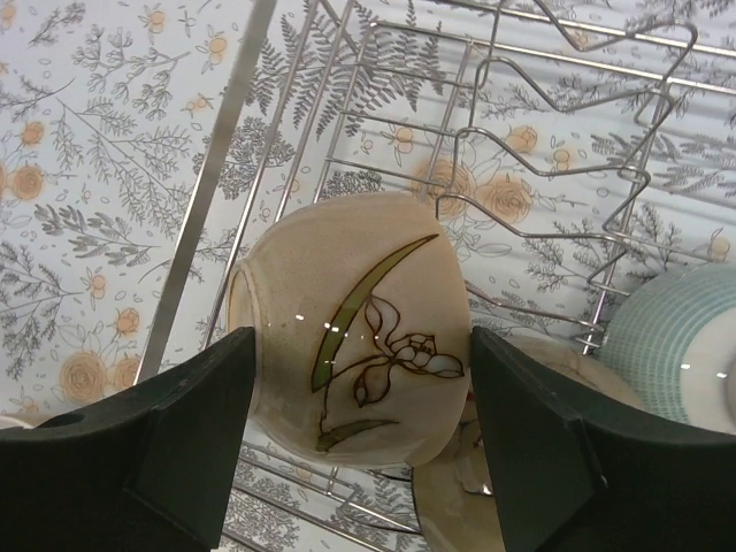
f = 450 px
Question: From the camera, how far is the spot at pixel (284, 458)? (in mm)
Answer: 294 millimeters

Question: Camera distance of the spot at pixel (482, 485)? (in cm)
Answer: 16.1 centimeters

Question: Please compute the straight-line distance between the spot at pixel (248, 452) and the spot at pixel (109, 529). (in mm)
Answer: 247 millimeters

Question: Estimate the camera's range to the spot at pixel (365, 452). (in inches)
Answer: 6.1 inches

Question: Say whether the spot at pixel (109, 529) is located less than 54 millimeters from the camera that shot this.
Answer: nope

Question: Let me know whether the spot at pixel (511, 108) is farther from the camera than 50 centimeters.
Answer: nope

